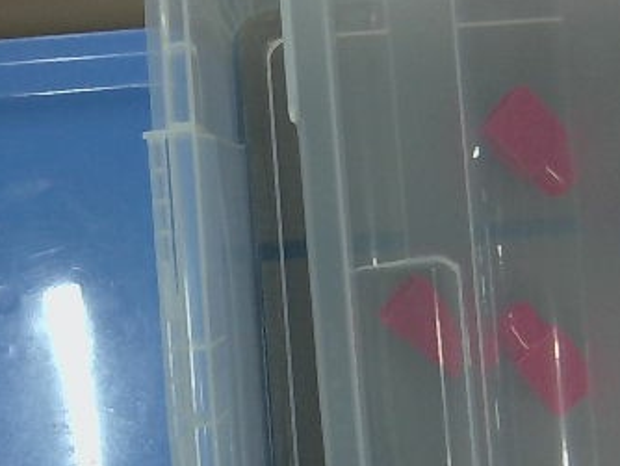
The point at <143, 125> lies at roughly 46.9 cm from the camera.
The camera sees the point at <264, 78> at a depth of 46.7 cm.
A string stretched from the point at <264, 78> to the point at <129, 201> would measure 10.1 cm.
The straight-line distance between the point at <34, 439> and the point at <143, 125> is 18.6 cm.
